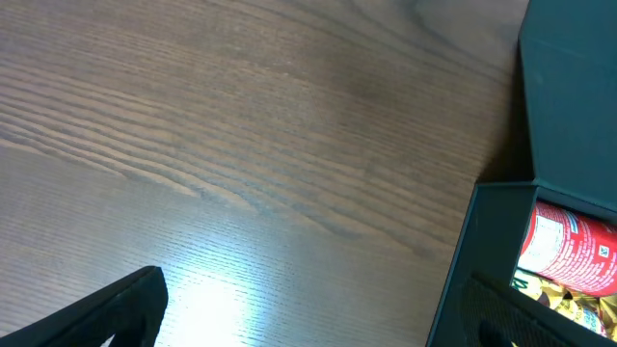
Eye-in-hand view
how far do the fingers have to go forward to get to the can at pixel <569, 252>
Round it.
13 centimetres
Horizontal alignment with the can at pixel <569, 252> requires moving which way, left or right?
right
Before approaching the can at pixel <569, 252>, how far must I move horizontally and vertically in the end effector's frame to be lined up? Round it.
right by 21 centimetres, down by 10 centimetres
